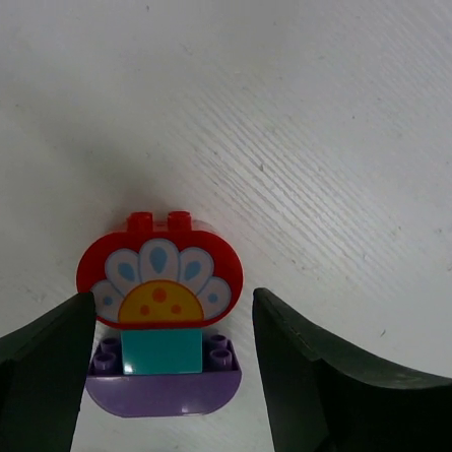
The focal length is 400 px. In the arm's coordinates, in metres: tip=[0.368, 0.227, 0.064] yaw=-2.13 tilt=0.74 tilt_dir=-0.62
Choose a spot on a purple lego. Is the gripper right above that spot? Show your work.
Purple lego: pixel (157, 395)
Where the gripper would land: (173, 296)
Offset right in the image ≈ -0.007 m
Offset up in the image ≈ -0.042 m
Image right, in the arm's axes = (cos(yaw), sin(yaw)) = (cos(-2.13), sin(-2.13)) = (-0.531, -0.848)
Image up, in the arm's axes = (-sin(yaw), cos(yaw)) = (0.848, -0.531)
Move = offset right × image right + offset up × image up = -0.007 × (-0.531, -0.848) + (-0.042) × (0.848, -0.531) = (-0.032, 0.028) m
Goal = tip + move = (0.368, 0.227) + (-0.032, 0.028) = (0.336, 0.255) m
Length of the move = √((-0.032)² + 0.028²) = 0.043 m
Lined up (within 0.02 m)? 0.043 ≥ 0.02, so no
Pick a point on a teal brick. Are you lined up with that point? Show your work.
Teal brick: pixel (150, 350)
Where the gripper would land: (173, 296)
Offset right in the image ≈ -0.009 m
Offset up in the image ≈ -0.022 m
Image right, in the arm's axes = (cos(yaw), sin(yaw)) = (cos(-2.13), sin(-2.13)) = (-0.531, -0.848)
Image up, in the arm's axes = (-sin(yaw), cos(yaw)) = (0.848, -0.531)
Move = offset right × image right + offset up × image up = -0.009 × (-0.531, -0.848) + (-0.022) × (0.848, -0.531) = (-0.014, 0.019) m
Goal = tip + move = (0.368, 0.227) + (-0.014, 0.019) = (0.354, 0.246) m
Length of the move = √((-0.014)² + 0.019²) = 0.024 m
Lined up (within 0.02 m)? 0.024 ≥ 0.02, so no
